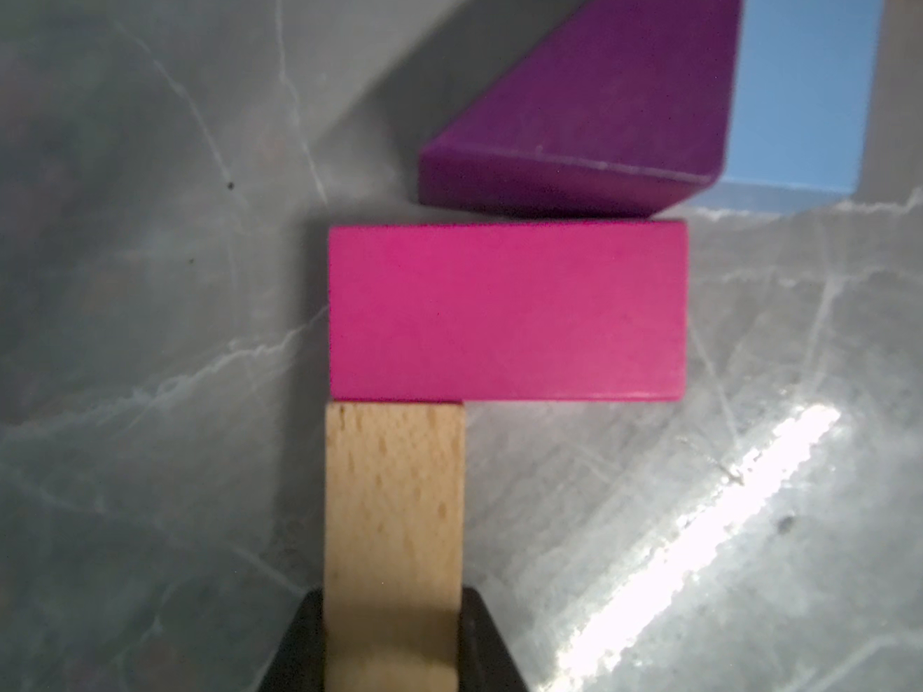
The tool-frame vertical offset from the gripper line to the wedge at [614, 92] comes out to 8.8 cm up.
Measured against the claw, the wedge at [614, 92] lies right.
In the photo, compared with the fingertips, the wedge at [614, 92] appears higher.
